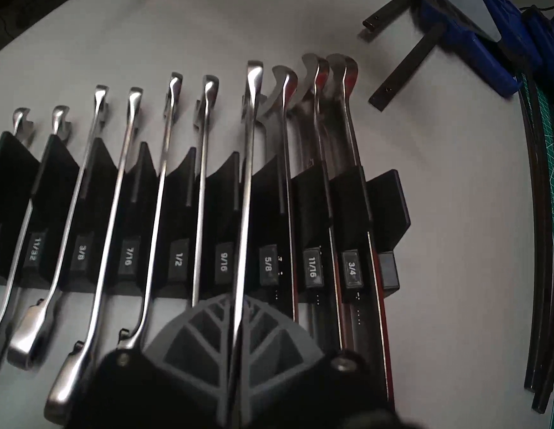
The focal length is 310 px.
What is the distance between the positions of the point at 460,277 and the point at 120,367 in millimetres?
183

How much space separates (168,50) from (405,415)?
0.252m

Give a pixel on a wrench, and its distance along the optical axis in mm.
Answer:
[247, 183], 131 mm

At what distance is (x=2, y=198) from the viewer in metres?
0.099

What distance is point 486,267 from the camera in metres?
0.189

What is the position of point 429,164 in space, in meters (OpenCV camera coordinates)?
(0.104, -0.034, 0.213)

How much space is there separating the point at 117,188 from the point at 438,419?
0.615ft

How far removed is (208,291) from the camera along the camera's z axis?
4.78 inches

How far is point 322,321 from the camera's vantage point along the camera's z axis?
13.2cm

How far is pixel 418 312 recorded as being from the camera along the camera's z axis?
0.163 meters

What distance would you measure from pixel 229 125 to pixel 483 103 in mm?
240

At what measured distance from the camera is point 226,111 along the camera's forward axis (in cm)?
18.5

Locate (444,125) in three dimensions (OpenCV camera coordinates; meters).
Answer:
(0.129, -0.067, 0.237)

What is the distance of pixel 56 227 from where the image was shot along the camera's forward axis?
0.109 m

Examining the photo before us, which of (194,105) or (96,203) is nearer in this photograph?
(96,203)

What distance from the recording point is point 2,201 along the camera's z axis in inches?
3.90

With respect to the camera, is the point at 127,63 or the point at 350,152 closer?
the point at 350,152

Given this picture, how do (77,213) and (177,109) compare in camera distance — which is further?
(177,109)
